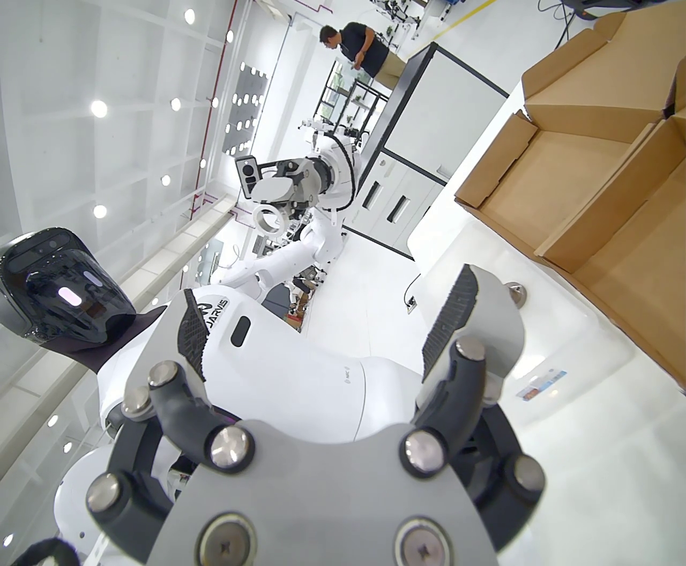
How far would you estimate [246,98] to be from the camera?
20.074 ft

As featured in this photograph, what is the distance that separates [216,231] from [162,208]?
1.257 metres

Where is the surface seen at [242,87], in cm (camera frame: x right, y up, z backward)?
(-206.4, 452.0, -602.5)

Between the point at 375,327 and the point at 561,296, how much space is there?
2424 millimetres

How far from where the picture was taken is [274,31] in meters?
5.640

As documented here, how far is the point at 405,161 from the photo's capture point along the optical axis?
39.00 inches

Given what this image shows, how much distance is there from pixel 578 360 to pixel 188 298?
44.1cm

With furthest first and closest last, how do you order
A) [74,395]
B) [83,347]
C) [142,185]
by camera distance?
[142,185], [74,395], [83,347]

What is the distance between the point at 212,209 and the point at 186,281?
78.04 inches

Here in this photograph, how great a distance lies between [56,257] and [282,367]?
0.423 metres

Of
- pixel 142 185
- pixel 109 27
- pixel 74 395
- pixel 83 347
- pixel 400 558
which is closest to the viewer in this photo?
pixel 400 558

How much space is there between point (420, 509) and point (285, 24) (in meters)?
8.053

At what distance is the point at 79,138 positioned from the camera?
3.684m

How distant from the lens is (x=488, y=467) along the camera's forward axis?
6.5 cm

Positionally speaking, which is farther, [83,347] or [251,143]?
[251,143]

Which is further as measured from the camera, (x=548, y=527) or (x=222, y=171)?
(x=222, y=171)

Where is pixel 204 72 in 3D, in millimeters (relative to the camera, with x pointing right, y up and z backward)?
(-2754, 4531, -5528)

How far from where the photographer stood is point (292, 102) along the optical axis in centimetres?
613.7

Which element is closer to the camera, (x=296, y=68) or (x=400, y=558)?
(x=400, y=558)

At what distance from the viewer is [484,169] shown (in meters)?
0.569

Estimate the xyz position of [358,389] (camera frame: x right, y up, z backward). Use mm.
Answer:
(55, -219, -488)

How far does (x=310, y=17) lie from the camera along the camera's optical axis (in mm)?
5465

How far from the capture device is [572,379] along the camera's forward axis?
1.001 ft
